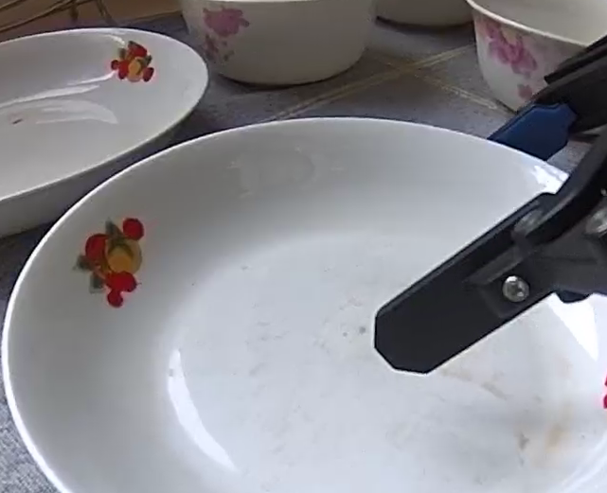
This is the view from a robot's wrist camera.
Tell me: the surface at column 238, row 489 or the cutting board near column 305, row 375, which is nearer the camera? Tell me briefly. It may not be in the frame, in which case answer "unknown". unknown
